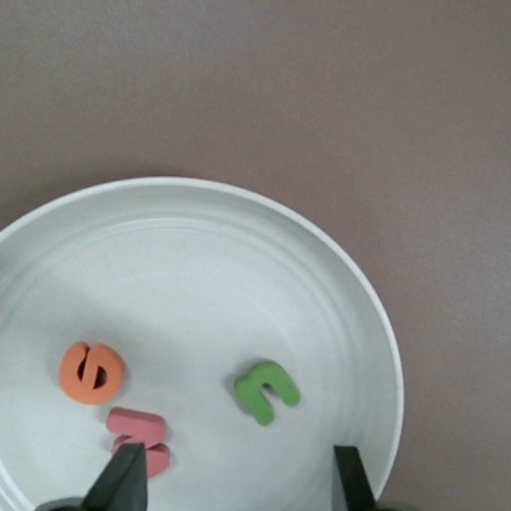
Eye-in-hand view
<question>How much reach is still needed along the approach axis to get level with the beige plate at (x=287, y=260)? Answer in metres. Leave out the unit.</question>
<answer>0.071</answer>
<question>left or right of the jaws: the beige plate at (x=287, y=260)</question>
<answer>right</answer>
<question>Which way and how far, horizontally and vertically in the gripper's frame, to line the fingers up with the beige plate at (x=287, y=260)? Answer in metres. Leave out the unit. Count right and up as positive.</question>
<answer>[0.016, 0.061]</answer>
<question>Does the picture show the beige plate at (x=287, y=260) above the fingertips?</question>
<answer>yes</answer>
